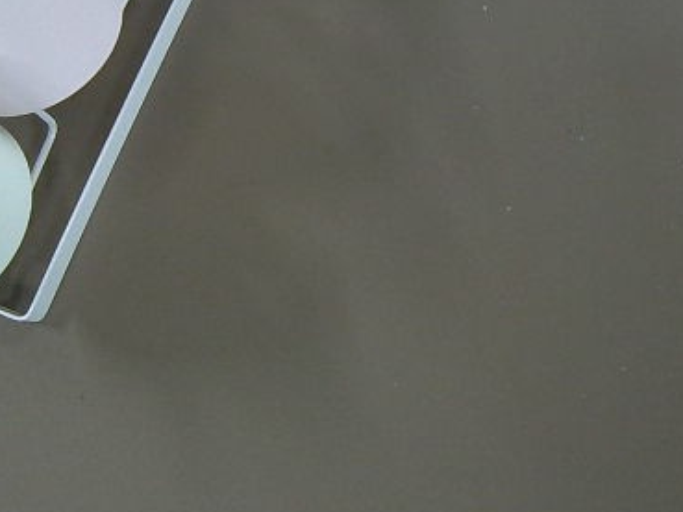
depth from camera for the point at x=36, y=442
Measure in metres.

Approximately 0.396 metres.

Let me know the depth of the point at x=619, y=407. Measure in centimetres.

Approximately 36.5 centimetres.

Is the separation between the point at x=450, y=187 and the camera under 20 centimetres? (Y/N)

N.

